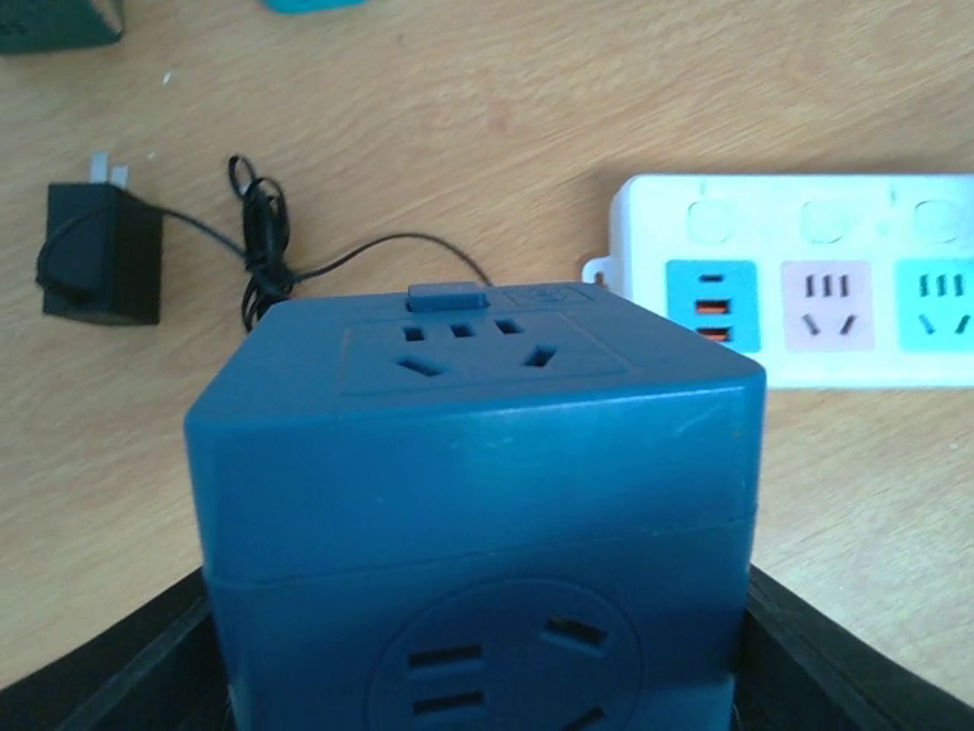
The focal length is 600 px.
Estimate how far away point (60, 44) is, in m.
0.246
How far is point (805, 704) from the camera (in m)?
0.057
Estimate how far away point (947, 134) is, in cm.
24.8
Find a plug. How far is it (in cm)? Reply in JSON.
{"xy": [99, 259], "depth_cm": 21.0}
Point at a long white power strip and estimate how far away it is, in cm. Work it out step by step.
Position in the image: (833, 277)
Edges: (778, 175), (778, 386)
Span in the image = 386 - 175 = 211 px
True span: about 7.7 cm
Depth = focal length * true span / span in the image = 600 * 7.7 / 211 = 21.9 cm
